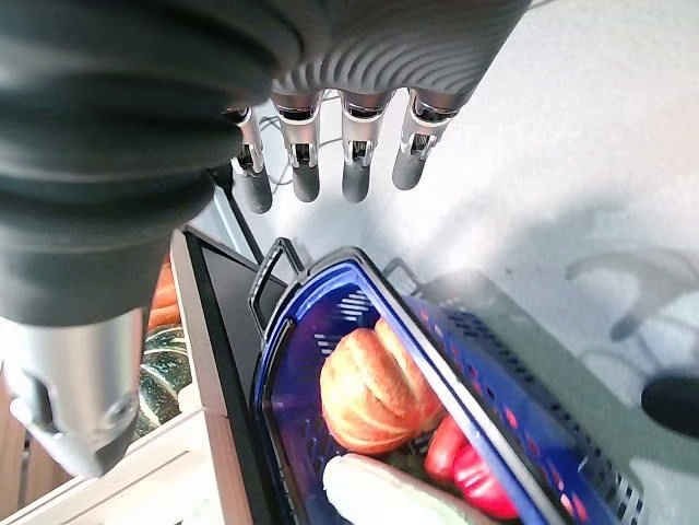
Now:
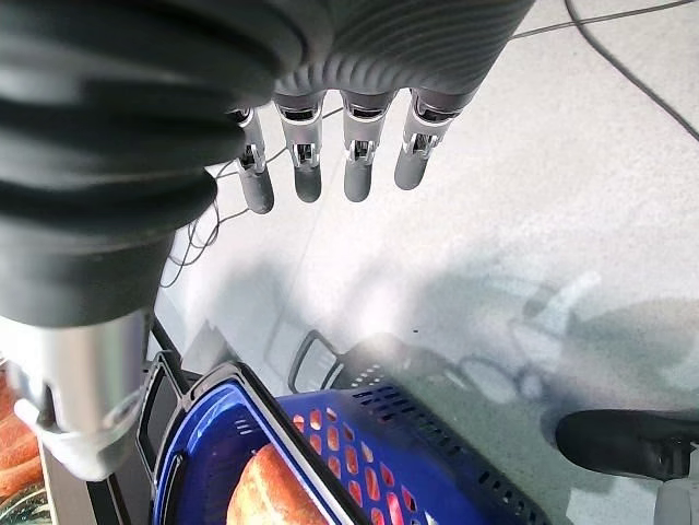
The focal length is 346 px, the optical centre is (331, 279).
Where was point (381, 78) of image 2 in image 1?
on the gripper
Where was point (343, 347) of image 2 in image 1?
[425, 277]
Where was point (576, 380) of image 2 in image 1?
[678, 342]
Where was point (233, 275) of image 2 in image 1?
[327, 196]
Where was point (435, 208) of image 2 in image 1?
[563, 145]
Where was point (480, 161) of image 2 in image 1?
[630, 97]
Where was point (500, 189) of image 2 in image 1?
[647, 131]
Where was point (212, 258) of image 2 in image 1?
hidden
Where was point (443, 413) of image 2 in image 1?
[520, 352]
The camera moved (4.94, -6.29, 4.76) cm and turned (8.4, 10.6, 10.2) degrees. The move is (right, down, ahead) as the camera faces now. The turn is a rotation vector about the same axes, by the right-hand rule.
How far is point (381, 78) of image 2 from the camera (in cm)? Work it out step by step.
In image 1: it moves with the camera, so can't triangulate
Depth by eye ≈ 8.0 cm
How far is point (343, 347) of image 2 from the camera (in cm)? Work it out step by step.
In image 1: (425, 277)
Lens distortion: small
With the camera's turn undone = (425, 277) rotated by (-8.4, -10.6, -10.2) degrees = (362, 316)
Parallax in y = 316 − 347 = -31 px
Pixels from centre = 316 − 279 = 37 px
Depth = (focal length × move down − pixels from centre × move ahead) ÷ parallax = (346 × (-6.29) − 37 × 4.76) ÷ (-31) = (-2176.34 − 176.12) ÷ (-31) = -2352.46 ÷ (-31) = 75.9 cm
